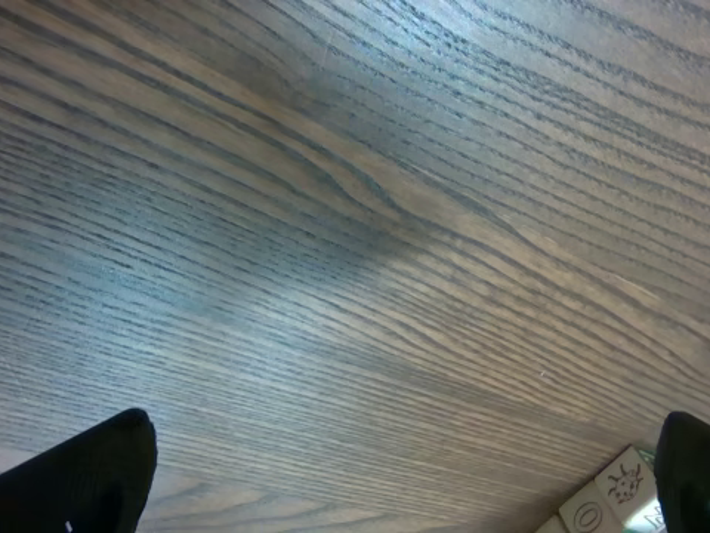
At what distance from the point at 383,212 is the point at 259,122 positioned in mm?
48

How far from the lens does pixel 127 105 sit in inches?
5.31

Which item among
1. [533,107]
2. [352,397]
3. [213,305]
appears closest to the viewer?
[533,107]

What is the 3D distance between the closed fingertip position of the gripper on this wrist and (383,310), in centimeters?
8.8

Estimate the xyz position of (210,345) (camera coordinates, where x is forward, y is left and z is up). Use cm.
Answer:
(17.8, 5.1, -2.9)

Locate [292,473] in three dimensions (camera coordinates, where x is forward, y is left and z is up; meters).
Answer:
(0.219, 0.028, -0.093)

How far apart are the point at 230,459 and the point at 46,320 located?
9.2 cm

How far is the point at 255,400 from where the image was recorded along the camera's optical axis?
194 millimetres

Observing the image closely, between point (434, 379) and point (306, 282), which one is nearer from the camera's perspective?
point (306, 282)

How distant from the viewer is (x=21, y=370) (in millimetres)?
173

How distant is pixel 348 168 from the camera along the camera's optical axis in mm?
151

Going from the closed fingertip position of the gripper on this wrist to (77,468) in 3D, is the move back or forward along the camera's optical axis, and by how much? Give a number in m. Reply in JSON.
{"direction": "back", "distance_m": 0.018}

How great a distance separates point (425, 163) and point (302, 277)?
57 millimetres

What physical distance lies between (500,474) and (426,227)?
0.154 meters

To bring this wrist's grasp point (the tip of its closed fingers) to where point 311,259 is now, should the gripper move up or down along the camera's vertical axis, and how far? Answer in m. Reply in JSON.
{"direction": "up", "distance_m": 0.036}

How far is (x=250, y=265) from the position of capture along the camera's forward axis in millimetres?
164

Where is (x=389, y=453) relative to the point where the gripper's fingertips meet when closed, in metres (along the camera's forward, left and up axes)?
(0.128, -0.009, -0.053)

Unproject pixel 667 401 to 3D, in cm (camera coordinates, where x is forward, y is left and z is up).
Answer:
(23.4, -16.3, -7.1)

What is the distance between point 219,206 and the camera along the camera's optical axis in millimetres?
153

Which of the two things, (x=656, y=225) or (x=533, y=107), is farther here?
(x=656, y=225)

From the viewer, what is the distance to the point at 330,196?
15.5cm

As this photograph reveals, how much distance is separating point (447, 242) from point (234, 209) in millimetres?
72

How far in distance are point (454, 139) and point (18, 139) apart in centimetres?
12.2

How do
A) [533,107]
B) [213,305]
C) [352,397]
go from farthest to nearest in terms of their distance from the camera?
[352,397], [213,305], [533,107]

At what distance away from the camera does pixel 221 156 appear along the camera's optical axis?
0.145 metres

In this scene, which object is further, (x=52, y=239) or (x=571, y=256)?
(x=571, y=256)

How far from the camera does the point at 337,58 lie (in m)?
0.135
